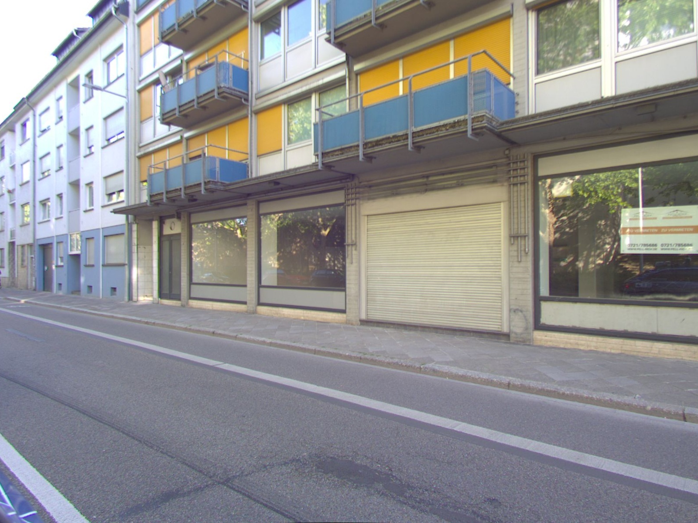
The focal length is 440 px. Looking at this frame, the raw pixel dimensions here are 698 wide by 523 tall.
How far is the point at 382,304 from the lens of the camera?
10103 mm

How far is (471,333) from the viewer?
8.62m

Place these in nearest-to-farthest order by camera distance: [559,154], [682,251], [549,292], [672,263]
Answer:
[682,251] → [559,154] → [549,292] → [672,263]

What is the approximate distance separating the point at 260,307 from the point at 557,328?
8156mm

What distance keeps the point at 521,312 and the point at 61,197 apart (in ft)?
88.2

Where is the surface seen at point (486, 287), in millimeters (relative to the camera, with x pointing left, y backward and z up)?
(-2658, -8523, -488)

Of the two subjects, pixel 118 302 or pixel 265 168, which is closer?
pixel 265 168

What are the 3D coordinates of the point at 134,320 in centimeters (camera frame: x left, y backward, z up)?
(649, -1302, -172)

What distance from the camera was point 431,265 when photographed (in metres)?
9.31

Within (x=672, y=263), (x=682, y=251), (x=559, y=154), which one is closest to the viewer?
(x=682, y=251)

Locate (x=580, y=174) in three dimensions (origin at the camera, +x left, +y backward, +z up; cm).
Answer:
(-394, -751, 144)

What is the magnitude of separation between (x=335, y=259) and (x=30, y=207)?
22517 millimetres

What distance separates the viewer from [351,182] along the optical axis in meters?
10.6

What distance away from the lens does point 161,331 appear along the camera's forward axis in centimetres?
1117

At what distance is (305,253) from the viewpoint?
793 inches

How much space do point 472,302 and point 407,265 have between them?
166cm

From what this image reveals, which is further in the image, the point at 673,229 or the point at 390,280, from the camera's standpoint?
the point at 390,280

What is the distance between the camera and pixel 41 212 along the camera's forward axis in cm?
2803

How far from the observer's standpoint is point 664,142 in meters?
6.71

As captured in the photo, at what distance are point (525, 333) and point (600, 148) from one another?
330 cm

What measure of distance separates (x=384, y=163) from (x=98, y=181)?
1753 cm

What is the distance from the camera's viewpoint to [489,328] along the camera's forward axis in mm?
8444

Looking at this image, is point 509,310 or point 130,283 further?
point 130,283
